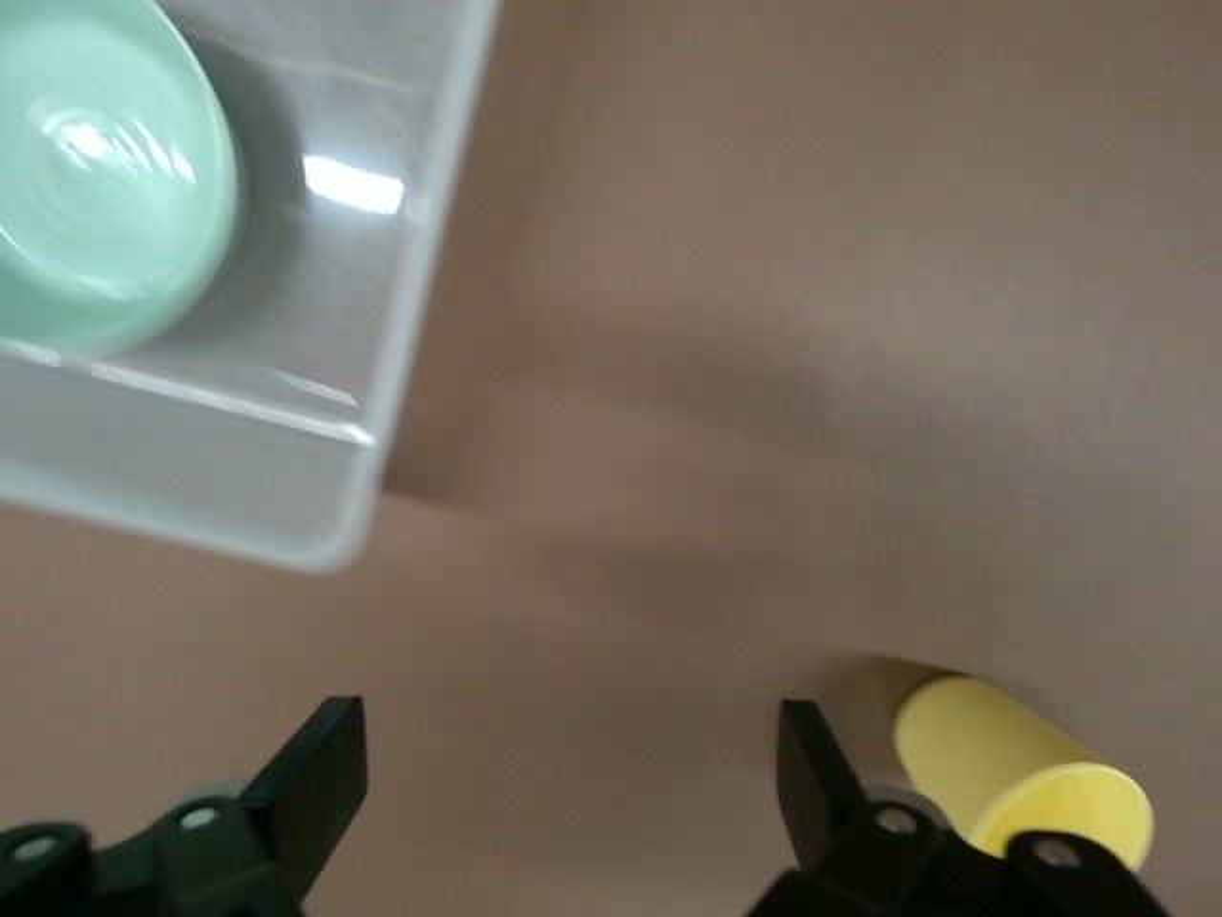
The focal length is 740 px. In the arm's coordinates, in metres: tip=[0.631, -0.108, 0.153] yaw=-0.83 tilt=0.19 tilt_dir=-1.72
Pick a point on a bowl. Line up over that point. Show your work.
Bowl: pixel (121, 205)
Going straight down, the gripper lands at: (548, 528)
Offset right in the picture ≈ -0.149 m
Offset up in the picture ≈ 0.132 m
Picture right, in the arm's axes = (cos(yaw), sin(yaw)) = (cos(-0.83), sin(-0.83)) = (0.675, -0.738)
Picture up, in the arm's axes = (-sin(yaw), cos(yaw)) = (0.738, 0.675)
Move = offset right * picture right + offset up * picture up = -0.149 * (0.675, -0.738) + 0.132 * (0.738, 0.675) = (-0.003, 0.199) m
New position = tip + move = (0.631, -0.108) + (-0.003, 0.199) = (0.628, 0.091) m
Length of the move = sqrt((-0.003)^2 + 0.199^2) = 0.199 m
Lined up before moving (within 0.02 m)? 0.199 >= 0.02, so no
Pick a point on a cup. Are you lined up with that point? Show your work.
Cup: pixel (1003, 772)
Going straight down, the gripper lands at: (548, 528)
Offset right in the picture ≈ 0.176 m
Offset up in the picture ≈ -0.092 m
Picture right, in the arm's axes = (cos(yaw), sin(yaw)) = (cos(-0.83), sin(-0.83)) = (0.675, -0.738)
Picture up, in the arm's axes = (-sin(yaw), cos(yaw)) = (0.738, 0.675)
Move = offset right * picture right + offset up * picture up = 0.176 * (0.675, -0.738) + (-0.092) * (0.738, 0.675) = (0.051, -0.192) m
New position = tip + move = (0.631, -0.108) + (0.051, -0.192) = (0.682, -0.300) m
Length of the move = sqrt(0.051^2 + (-0.192)^2) = 0.199 m
Lined up (within 0.02 m)? 0.199 >= 0.02, so no
